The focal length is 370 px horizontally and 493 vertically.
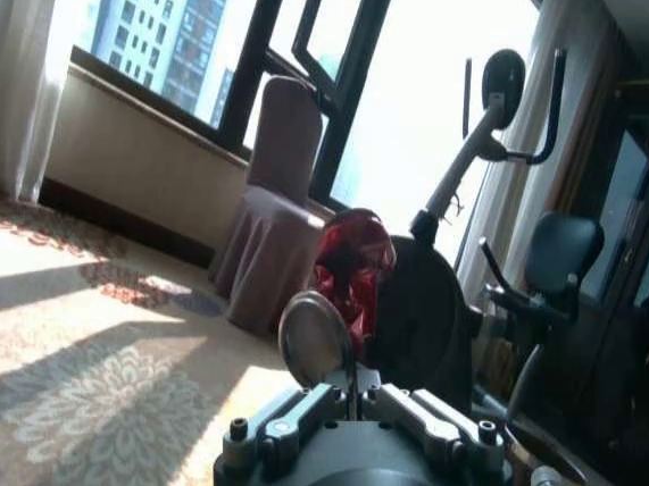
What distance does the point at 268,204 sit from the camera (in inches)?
64.03

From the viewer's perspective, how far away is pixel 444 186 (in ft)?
4.961

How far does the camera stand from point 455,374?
5.547 ft

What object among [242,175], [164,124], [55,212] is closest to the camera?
[55,212]

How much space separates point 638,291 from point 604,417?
0.710 m

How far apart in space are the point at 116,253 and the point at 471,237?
7.701 feet

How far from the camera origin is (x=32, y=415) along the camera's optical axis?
673 mm

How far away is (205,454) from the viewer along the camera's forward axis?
789 mm

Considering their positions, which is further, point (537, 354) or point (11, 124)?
point (537, 354)

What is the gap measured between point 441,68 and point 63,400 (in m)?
2.509

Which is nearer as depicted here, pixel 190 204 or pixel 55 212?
pixel 55 212

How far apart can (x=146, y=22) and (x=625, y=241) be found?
3229 millimetres

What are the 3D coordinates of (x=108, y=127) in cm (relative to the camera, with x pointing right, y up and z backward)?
(-97.3, 38.9, -168.2)

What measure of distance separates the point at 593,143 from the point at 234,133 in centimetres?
266.9

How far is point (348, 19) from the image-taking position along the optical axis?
222.2 centimetres

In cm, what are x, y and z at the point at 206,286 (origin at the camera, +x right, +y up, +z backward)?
(-54.7, -15.2, -171.0)

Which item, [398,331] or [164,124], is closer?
[398,331]

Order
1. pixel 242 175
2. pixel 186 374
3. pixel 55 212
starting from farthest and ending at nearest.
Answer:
1. pixel 242 175
2. pixel 55 212
3. pixel 186 374

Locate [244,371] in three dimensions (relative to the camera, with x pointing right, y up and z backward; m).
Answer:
(-0.256, -0.312, -1.182)

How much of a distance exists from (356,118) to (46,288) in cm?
177.3

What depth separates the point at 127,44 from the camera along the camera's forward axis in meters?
1.786

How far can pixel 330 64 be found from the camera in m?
2.223

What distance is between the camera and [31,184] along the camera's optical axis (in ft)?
5.008
